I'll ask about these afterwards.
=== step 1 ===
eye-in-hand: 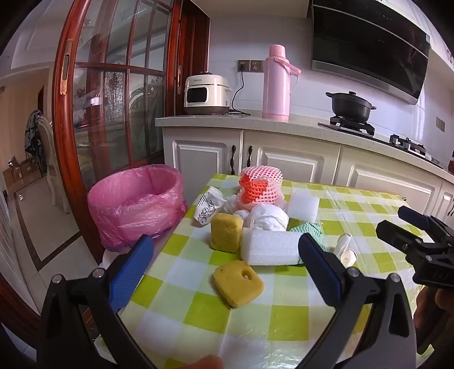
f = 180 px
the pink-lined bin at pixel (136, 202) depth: 28.9 cm
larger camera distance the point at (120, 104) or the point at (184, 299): the point at (120, 104)
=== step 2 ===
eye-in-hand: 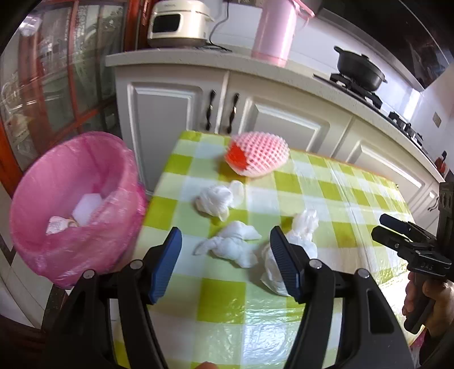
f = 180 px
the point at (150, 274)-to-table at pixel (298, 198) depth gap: 24.5 cm
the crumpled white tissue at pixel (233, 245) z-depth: 19.9 cm
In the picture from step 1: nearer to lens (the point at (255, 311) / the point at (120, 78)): the point at (255, 311)
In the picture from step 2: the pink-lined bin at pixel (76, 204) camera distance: 28.0 cm
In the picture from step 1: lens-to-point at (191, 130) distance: 69.7 cm
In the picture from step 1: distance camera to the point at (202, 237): 33.7 cm
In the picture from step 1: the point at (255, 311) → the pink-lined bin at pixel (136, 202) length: 26.6 cm
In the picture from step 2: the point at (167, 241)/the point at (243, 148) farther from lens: the point at (243, 148)
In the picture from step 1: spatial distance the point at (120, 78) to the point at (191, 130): 43.7 cm
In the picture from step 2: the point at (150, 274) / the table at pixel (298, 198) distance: 30.0 cm
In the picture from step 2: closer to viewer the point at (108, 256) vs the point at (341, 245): the point at (108, 256)
